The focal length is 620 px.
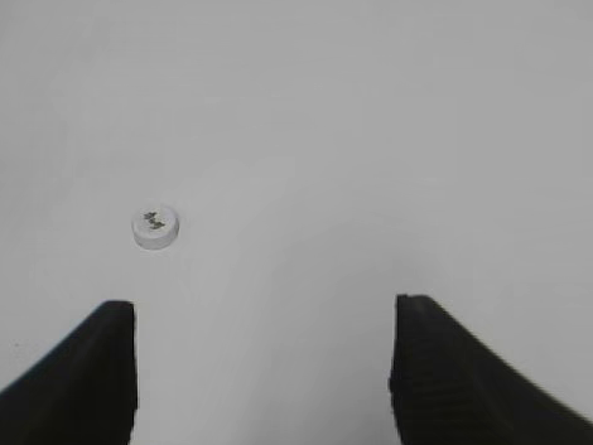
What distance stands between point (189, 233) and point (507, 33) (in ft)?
1.11

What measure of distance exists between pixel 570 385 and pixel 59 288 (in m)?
0.32

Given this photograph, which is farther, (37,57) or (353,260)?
(37,57)

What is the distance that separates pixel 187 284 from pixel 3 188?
0.15 meters

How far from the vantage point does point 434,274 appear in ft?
1.34

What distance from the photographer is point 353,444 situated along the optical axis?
0.35 meters

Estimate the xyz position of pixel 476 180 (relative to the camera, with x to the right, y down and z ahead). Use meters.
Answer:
(0.130, -0.030, 0.456)

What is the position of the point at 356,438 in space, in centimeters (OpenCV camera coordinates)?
(3.3, 12.0, 34.8)

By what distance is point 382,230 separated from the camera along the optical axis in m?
0.43

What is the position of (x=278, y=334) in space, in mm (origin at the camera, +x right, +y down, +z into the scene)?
(-11, 69, 379)

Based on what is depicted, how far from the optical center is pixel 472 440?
0.273 ft

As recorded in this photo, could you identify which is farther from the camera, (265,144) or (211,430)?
(265,144)

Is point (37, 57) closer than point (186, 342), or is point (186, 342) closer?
point (186, 342)

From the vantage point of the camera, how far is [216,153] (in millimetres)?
456

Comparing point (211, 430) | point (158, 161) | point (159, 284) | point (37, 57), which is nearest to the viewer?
point (211, 430)

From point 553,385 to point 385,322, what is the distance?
10.2cm

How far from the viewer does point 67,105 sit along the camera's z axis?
474mm

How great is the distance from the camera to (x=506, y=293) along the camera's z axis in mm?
405

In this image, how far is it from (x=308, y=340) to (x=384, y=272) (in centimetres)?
7.0

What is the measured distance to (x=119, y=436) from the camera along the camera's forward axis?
0.345 ft

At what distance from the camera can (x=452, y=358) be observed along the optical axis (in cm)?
9.4

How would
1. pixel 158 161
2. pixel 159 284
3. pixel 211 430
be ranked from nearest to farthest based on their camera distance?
pixel 211 430, pixel 159 284, pixel 158 161

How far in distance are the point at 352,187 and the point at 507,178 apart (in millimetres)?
114
